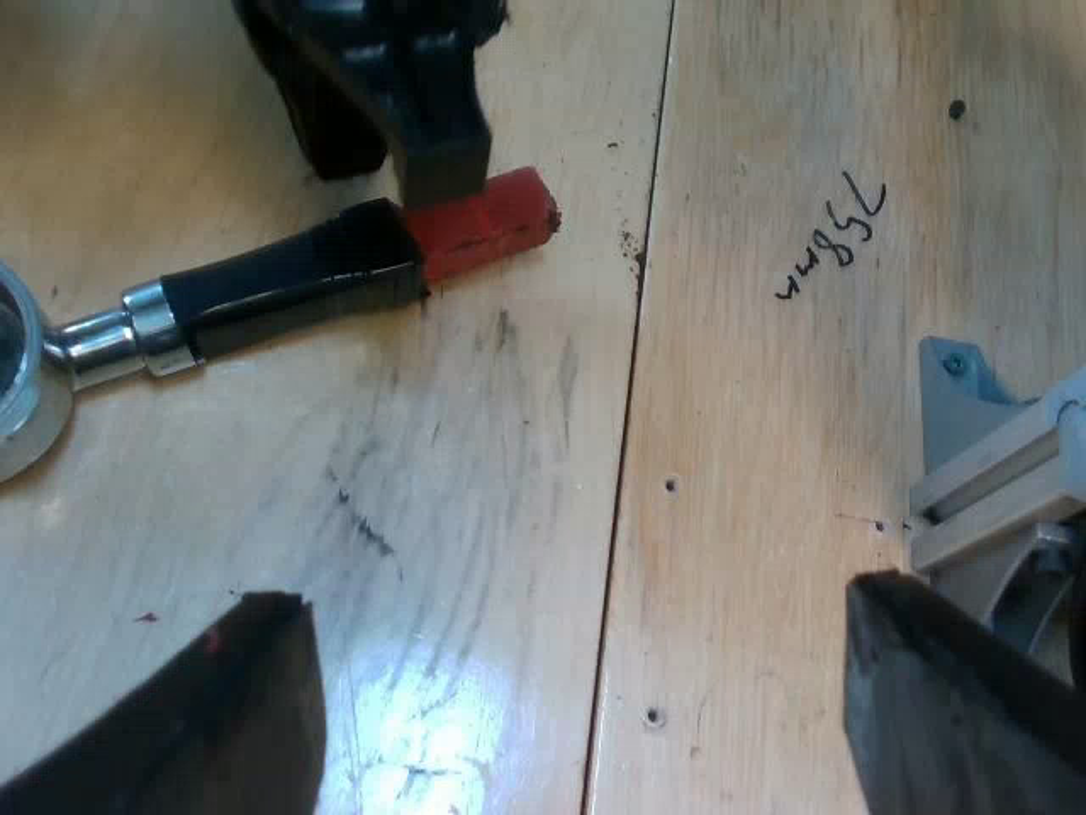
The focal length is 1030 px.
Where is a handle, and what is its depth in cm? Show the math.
Location: (357, 262)
Edge pixels: (175, 323), (414, 243)
Size in pixels = √((414 − 175)² + (323 − 243)²) = 252 px
Actual size ≈ 7.2 cm
Distance from the camera = focal length × actual size / size in pixels = 1030 × 7.2 / 252 = 29.4 cm
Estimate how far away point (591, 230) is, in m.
0.36
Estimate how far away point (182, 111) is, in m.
0.34
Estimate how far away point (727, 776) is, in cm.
29.0
